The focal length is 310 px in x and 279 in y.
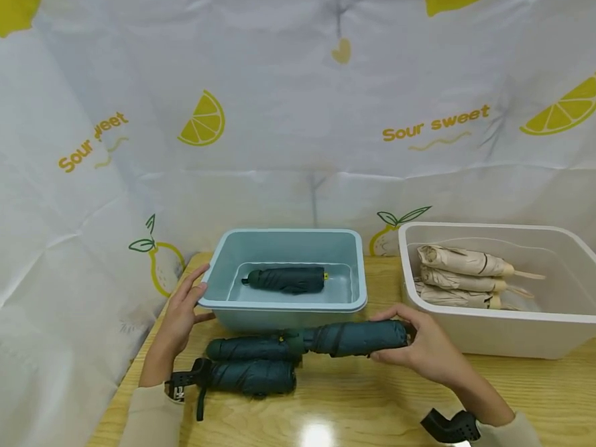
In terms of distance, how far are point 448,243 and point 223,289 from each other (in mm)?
466

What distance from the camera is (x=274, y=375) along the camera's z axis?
50.9 centimetres

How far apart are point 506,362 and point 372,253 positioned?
1.156 feet

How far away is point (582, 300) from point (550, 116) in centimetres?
38.8

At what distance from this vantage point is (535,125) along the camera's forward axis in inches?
20.41

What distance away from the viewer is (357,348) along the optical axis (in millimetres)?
428

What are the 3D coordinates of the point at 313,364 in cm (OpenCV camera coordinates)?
(2.9, 28.2, 56.7)

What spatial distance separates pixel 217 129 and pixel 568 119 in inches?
23.60

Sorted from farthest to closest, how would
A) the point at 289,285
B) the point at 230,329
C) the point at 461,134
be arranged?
the point at 289,285 → the point at 230,329 → the point at 461,134

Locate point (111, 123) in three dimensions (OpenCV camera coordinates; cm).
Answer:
(-33.0, -19.7, 57.0)

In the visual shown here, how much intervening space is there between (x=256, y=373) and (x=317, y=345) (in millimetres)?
139

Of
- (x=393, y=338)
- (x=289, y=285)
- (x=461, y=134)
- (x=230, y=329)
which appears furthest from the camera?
(x=289, y=285)

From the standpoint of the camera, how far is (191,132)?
58.3 centimetres

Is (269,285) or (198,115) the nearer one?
(198,115)

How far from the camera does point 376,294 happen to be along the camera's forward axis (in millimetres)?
695

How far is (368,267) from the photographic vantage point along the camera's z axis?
775 mm

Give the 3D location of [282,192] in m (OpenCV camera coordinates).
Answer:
(-0.033, -0.074, 0.670)

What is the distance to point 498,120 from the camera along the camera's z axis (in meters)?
0.51

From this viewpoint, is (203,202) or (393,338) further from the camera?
(203,202)

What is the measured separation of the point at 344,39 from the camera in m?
0.45

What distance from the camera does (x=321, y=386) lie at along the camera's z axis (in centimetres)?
53.4

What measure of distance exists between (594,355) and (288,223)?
0.63 metres

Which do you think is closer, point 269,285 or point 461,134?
point 461,134
